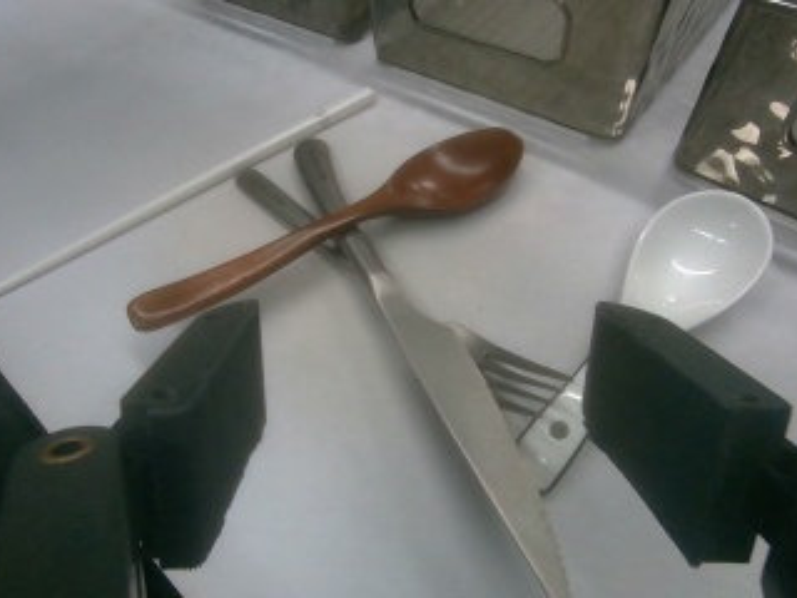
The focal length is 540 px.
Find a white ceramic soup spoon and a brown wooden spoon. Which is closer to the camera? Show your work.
White ceramic soup spoon: at (701, 257), depth ≈ 20.1 cm
Brown wooden spoon: at (454, 175), depth ≈ 23.5 cm
Compare the depths: 20.1 < 23.5
Closer to the camera: white ceramic soup spoon
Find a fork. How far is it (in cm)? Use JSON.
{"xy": [524, 382], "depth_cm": 19.2}
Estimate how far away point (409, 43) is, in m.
0.291
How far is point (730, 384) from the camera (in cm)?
7.1
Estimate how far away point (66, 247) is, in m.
0.262
